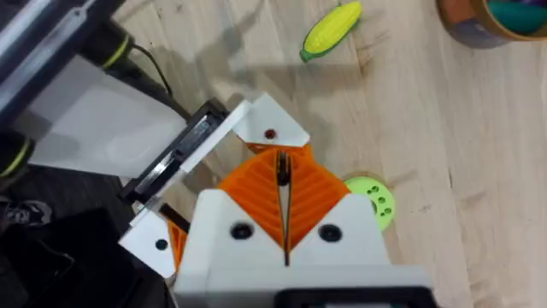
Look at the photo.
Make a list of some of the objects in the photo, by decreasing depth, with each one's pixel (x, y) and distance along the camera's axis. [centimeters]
green plastic disc: [382, 199], 44.1 cm
yellow toy corn: [339, 21], 37.1 cm
brown cup: [471, 23], 34.1 cm

